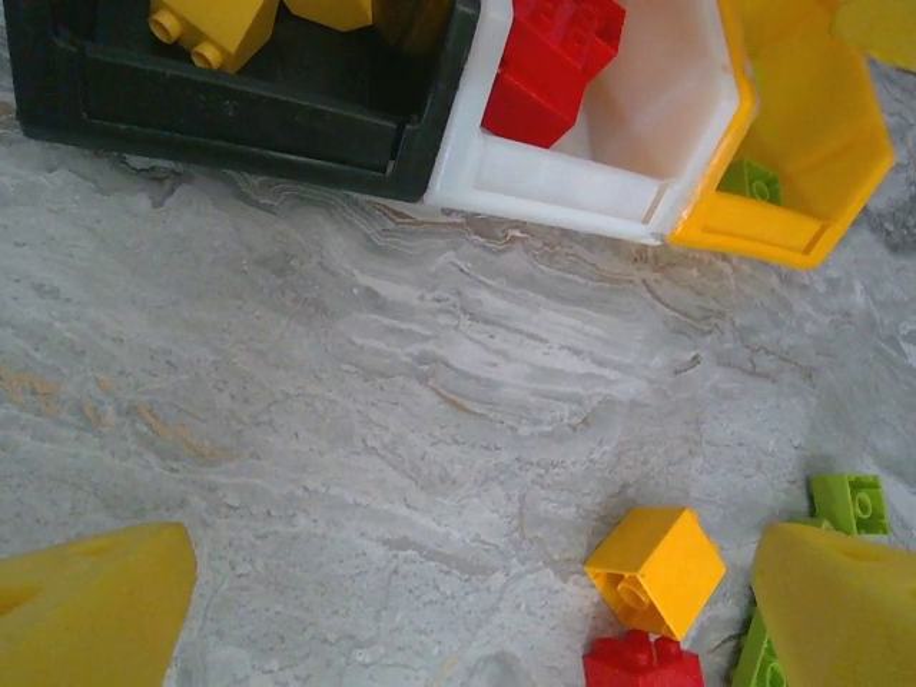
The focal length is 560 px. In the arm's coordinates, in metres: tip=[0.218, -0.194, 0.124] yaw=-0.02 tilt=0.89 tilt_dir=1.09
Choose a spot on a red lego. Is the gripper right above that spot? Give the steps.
Red lego: pixel (627, 661)
Spot straight below the gripper: (313, 542)
Error right in the image ≈ 0.116 m
Error up in the image ≈ -0.043 m
Image right, in the arm's axes = (cos(yaw), sin(yaw)) = (cos(-0.02), sin(-0.02)) = (1.000, -0.020)
Image up, in the arm's axes = (-sin(yaw), cos(yaw)) = (0.020, 1.000)
Move = error right * image right + error up * image up = 0.116 * (1.000, -0.020) + (-0.043) * (0.020, 1.000) = (0.115, -0.045) m
New position = tip + move = (0.218, -0.194) + (0.115, -0.045) = (0.333, -0.239) m
Distance to move = sqrt(0.115^2 + (-0.045)^2) = 0.123 m
Lined up (within 0.02 m)? 0.123 >= 0.02, so no
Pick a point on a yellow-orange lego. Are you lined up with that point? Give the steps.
Yellow-orange lego: pixel (656, 568)
Spot straight below the gripper: (313, 542)
Error right in the image ≈ 0.121 m
Error up in the image ≈ -0.010 m
Image right, in the arm's axes = (cos(yaw), sin(yaw)) = (cos(-0.02), sin(-0.02)) = (1.000, -0.020)
Image up, in the arm's axes = (-sin(yaw), cos(yaw)) = (0.020, 1.000)
Move = error right * image right + error up * image up = 0.121 * (1.000, -0.020) + (-0.010) * (0.020, 1.000) = (0.121, -0.012) m
New position = tip + move = (0.218, -0.194) + (0.121, -0.012) = (0.339, -0.206) m
Distance to move = sqrt(0.121^2 + (-0.012)^2) = 0.122 m
Lined up (within 0.02 m)? 0.122 >= 0.02, so no
